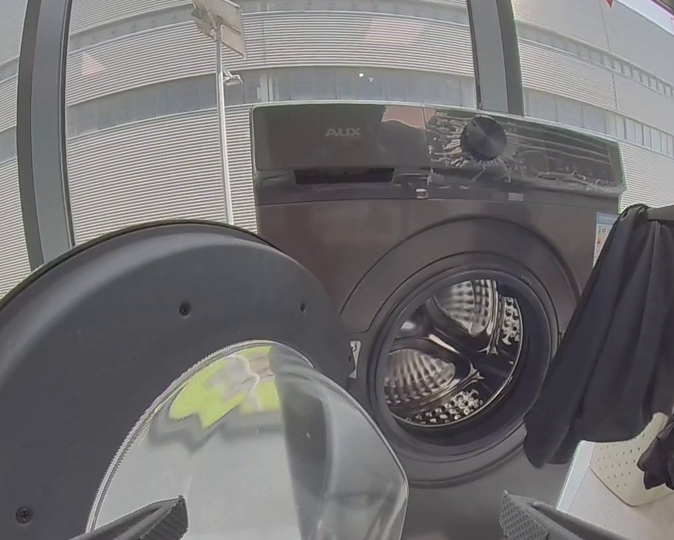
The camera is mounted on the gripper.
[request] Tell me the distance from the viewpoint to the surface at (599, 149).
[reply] 0.461 metres.
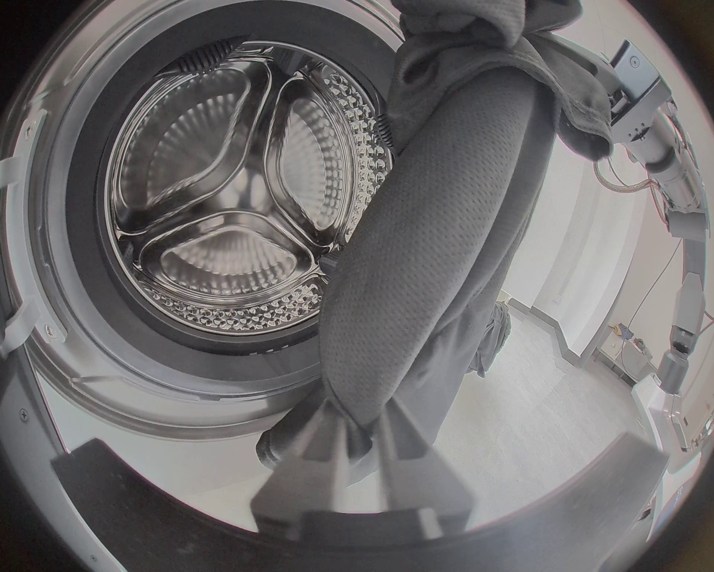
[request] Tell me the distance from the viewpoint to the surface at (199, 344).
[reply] 0.145 metres.
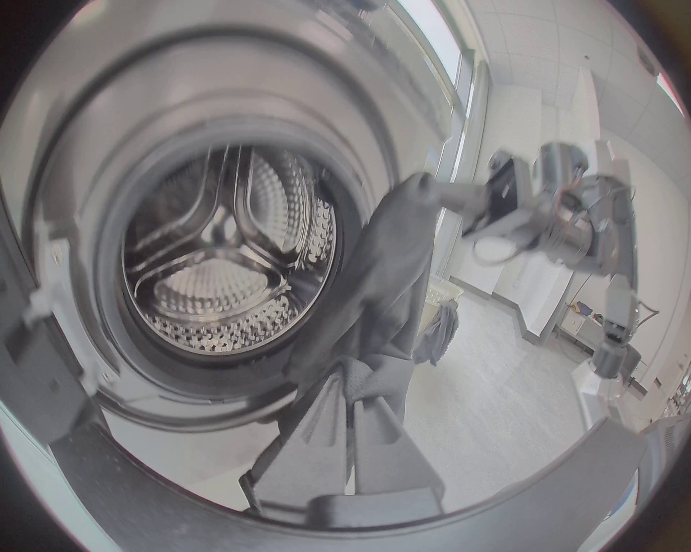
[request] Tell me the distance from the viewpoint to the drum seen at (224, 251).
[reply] 0.366 metres.
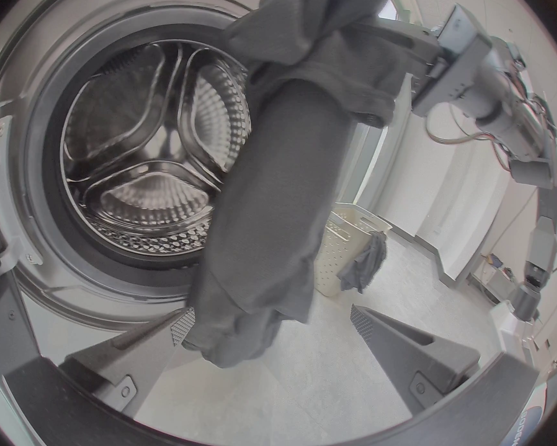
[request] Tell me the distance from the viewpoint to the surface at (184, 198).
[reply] 0.395 metres.
